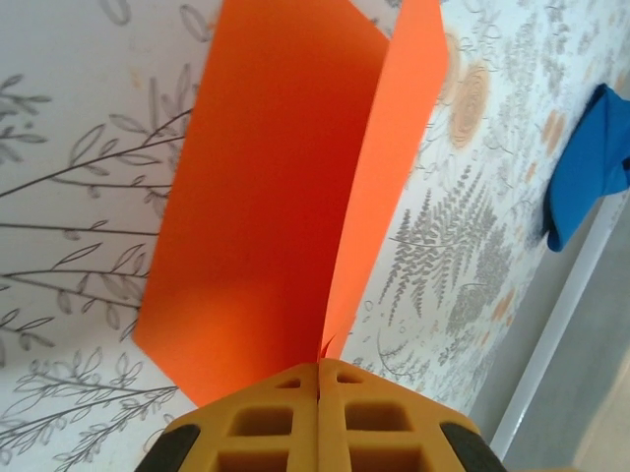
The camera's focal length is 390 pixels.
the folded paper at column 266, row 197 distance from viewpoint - 9.5 cm
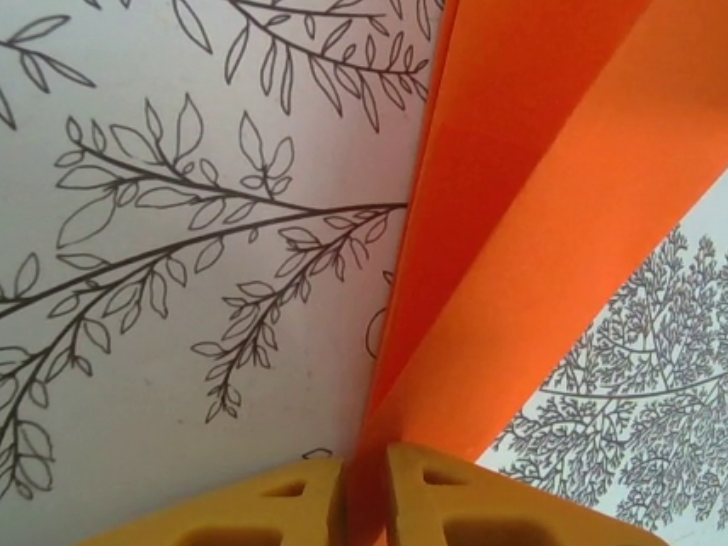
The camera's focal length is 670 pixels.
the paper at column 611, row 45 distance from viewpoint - 8.5 cm
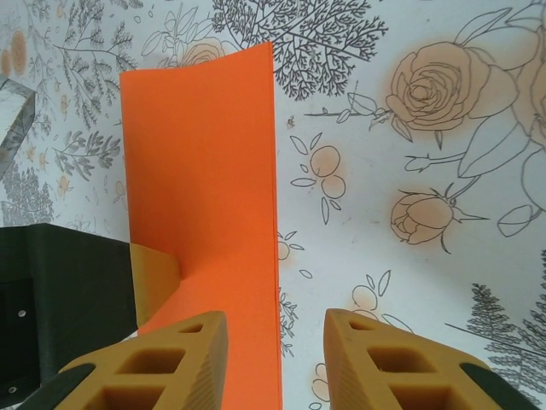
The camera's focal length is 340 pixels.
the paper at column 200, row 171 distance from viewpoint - 16.6 cm
